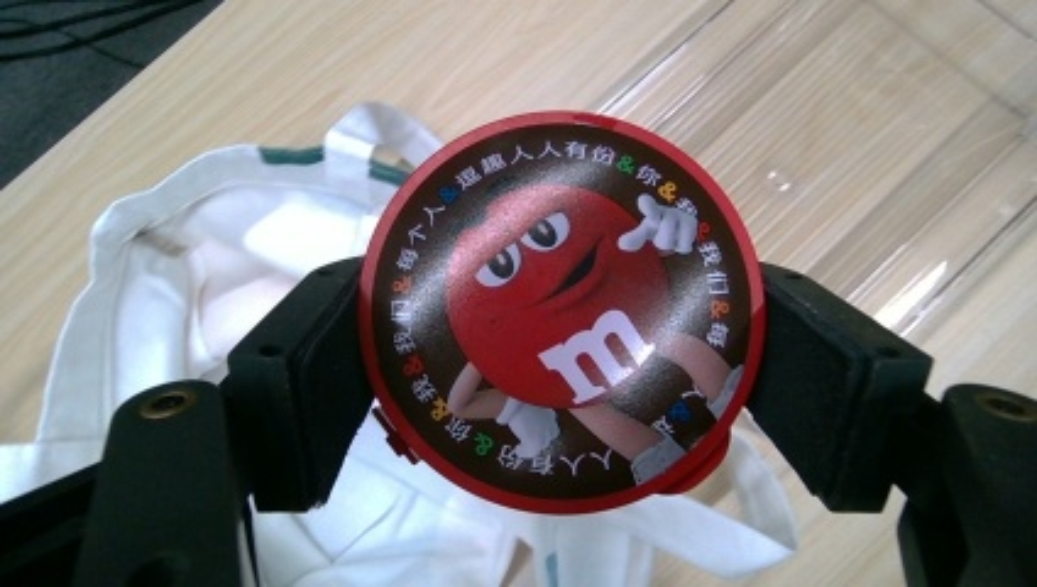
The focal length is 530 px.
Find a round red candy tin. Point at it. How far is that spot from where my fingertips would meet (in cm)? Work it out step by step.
Where the fingertips would meet: at (566, 303), depth ≈ 11.2 cm
Round red candy tin: at (563, 284), depth ≈ 8.7 cm
Forward = object depth − fingertip depth = 8.7 − 11.2 = -2.5 cm
Right of the fingertips ≈ -0.3 cm
Down from the fingertips ≈ -0.3 cm
Distance = √(forward² + right² + down²) = √((-2.5)² + (-0.3)² + (-0.3)²) = 2.5 cm
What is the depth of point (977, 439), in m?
0.06
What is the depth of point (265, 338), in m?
0.07
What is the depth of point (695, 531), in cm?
21.2
